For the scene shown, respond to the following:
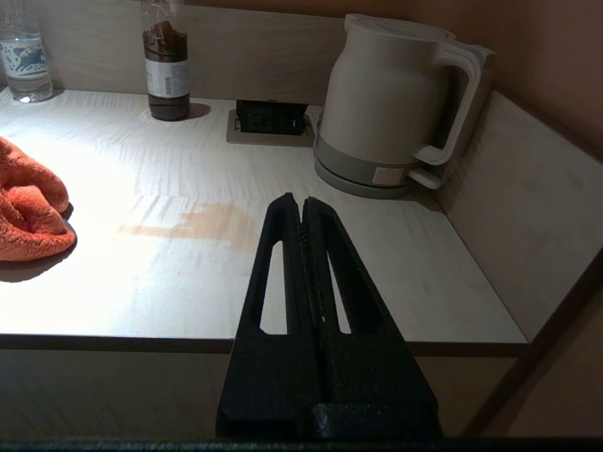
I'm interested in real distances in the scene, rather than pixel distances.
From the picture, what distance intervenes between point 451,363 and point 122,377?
0.280 metres

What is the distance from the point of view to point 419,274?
1.362ft

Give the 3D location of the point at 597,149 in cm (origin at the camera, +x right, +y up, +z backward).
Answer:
(22.0, 5.7, -31.8)

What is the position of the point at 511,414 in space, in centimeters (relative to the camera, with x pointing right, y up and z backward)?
(20.3, -18.4, -40.7)

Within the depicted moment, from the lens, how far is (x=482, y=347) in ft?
1.163

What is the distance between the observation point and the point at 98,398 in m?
0.343

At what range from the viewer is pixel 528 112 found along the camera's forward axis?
1.213 ft

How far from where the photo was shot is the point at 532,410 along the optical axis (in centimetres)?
38.5

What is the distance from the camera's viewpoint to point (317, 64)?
70.6 centimetres

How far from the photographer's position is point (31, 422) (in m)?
0.358

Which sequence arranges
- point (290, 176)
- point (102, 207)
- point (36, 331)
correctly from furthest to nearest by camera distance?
point (290, 176), point (102, 207), point (36, 331)

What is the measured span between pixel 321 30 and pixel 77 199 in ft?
1.546

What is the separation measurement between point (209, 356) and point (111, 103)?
519 mm

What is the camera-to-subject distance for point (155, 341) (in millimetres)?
310

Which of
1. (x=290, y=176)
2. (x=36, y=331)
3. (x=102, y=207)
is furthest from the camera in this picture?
(x=290, y=176)

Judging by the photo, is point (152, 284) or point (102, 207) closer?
point (152, 284)

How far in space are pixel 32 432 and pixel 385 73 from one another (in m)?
0.504

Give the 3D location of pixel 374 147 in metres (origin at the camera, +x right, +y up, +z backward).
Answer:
(0.082, 0.090, -0.476)

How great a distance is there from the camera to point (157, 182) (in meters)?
0.487

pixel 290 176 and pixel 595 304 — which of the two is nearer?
pixel 595 304

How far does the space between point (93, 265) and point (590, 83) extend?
1.459 feet

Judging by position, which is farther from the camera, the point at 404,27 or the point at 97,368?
the point at 404,27

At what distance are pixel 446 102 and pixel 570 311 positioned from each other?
0.851 feet
